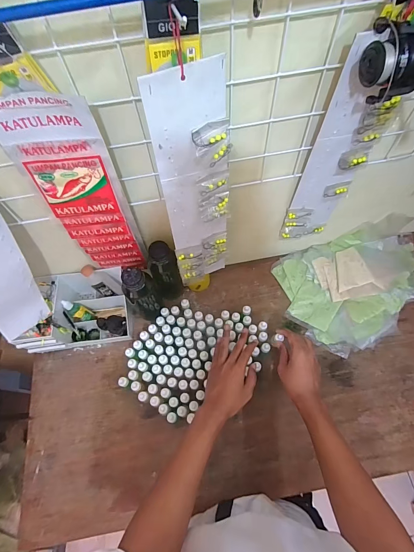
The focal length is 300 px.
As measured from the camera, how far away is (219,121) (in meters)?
0.363

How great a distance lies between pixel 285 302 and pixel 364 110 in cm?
42.3

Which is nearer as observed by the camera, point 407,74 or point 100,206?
point 407,74

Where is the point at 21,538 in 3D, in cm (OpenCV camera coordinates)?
(-33.4, 47.2, 53.4)

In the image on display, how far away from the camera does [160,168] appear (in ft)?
1.263

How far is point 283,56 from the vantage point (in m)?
0.334

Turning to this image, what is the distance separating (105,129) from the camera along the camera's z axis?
38.3 cm

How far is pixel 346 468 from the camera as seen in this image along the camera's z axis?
408 millimetres

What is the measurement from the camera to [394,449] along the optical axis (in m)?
0.563

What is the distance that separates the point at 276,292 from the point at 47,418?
57.1 cm

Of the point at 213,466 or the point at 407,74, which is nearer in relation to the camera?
the point at 407,74

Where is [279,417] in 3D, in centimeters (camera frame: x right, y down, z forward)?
(14.7, 28.9, 60.4)

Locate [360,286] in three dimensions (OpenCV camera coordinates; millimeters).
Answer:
(349, 23, 673)

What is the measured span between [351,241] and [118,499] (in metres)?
0.750

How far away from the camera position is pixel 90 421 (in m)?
0.617

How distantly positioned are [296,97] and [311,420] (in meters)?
0.472

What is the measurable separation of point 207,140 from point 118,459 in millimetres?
600

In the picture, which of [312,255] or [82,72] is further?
[312,255]

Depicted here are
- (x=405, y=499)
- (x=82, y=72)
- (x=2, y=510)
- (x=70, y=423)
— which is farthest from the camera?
(x=405, y=499)

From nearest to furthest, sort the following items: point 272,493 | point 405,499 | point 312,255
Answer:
1. point 272,493
2. point 312,255
3. point 405,499

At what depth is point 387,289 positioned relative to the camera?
0.661m

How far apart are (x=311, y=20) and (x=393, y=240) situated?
1.807ft

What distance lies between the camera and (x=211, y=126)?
361mm
